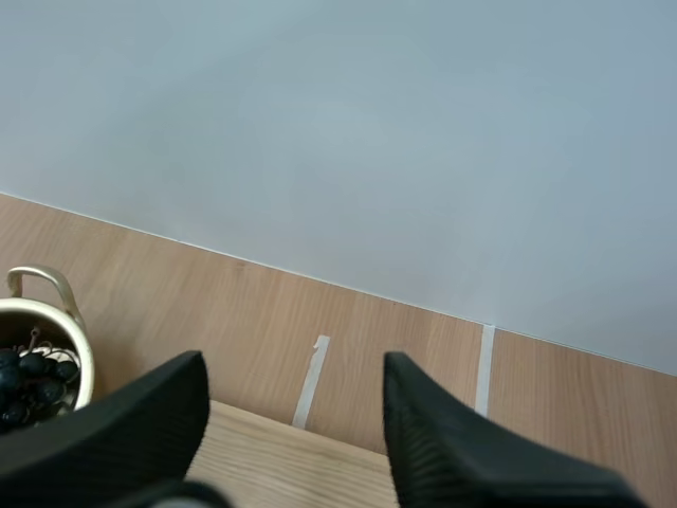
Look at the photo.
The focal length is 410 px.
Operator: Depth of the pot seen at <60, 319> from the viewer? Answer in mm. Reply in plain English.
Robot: From the lens, the pot seen at <60, 319> is about 336mm away.
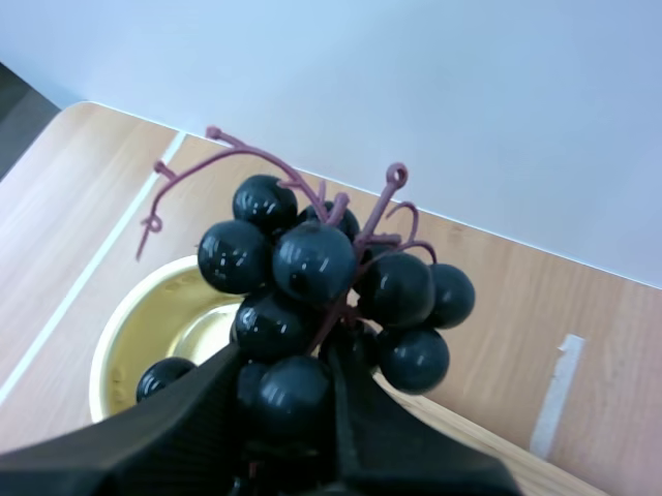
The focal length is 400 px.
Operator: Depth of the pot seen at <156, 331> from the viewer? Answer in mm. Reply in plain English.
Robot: From the lens, the pot seen at <156, 331> is about 338mm away.
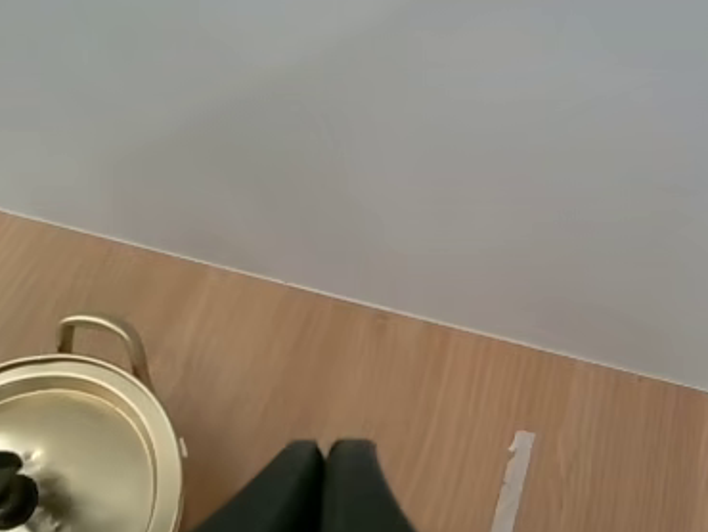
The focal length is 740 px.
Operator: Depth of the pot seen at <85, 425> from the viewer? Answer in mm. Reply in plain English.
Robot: From the lens, the pot seen at <85, 425> is about 414mm away.
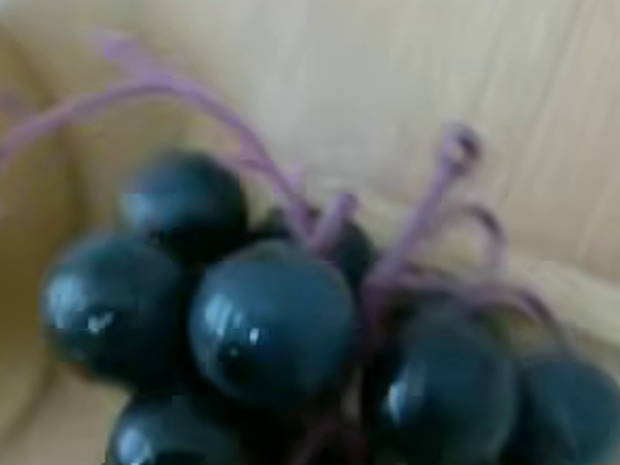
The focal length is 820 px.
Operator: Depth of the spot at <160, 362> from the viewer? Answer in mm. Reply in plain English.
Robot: From the lens, the spot at <160, 362> is about 109mm away.
